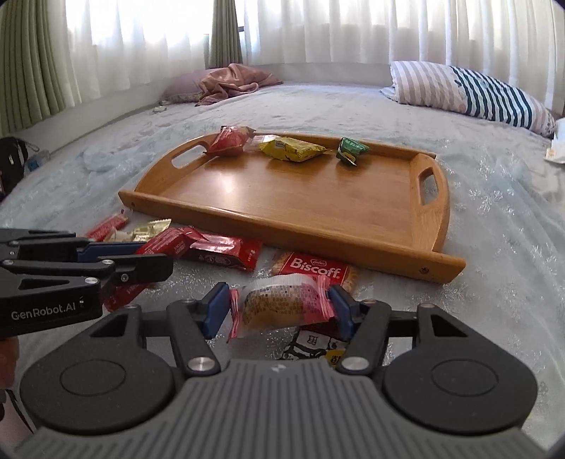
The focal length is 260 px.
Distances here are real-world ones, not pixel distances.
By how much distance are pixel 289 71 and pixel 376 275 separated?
5.528 ft

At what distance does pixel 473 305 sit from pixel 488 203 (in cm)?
17.0

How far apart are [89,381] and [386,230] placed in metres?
0.236

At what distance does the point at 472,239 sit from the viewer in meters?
0.210

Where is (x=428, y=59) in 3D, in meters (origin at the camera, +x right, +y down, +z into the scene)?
(0.847, -0.941, 1.101)

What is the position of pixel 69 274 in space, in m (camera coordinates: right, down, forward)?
(-0.108, 0.025, 0.102)

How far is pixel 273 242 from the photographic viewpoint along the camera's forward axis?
0.220m

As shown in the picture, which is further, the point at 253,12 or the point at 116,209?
the point at 253,12

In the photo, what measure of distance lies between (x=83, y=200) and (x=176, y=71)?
123.3 centimetres

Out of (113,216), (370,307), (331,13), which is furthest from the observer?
(331,13)

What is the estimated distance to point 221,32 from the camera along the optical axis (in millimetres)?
1310

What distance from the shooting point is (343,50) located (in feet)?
4.260

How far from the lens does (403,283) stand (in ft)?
0.596

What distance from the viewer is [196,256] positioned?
213mm

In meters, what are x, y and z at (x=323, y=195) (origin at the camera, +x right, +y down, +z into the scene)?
(0.048, -0.032, 0.285)

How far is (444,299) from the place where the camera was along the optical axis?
16.4 centimetres

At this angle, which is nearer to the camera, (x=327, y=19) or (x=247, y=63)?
(x=327, y=19)

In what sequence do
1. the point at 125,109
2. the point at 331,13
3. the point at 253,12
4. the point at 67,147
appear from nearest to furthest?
the point at 67,147, the point at 125,109, the point at 331,13, the point at 253,12

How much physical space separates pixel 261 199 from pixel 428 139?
0.345m

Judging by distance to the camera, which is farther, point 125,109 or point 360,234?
point 125,109

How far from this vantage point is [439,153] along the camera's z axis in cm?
37.9

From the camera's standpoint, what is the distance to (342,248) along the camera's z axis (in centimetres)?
19.6

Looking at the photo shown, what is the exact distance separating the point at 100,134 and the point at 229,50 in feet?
3.408
